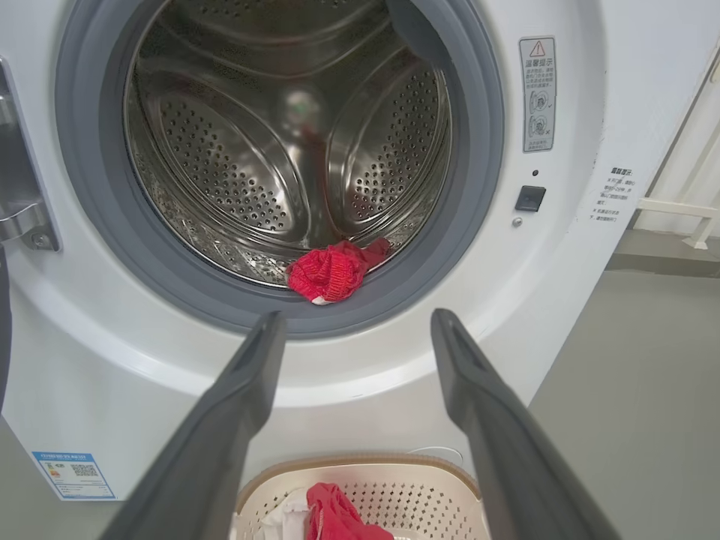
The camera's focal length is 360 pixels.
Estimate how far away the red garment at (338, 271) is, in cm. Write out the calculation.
Actual size ≈ 11.4 cm
Opposite edges: (288, 286), (386, 257)
Apparent size = √((386 − 288)² + (286 − 257)²) = 102 px
Distance = focal length × actual size ÷ apparent size = 360 × 11.4 ÷ 102 = 40.2 cm
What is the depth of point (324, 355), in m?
0.395
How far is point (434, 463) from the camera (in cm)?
45.6
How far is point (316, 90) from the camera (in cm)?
57.2
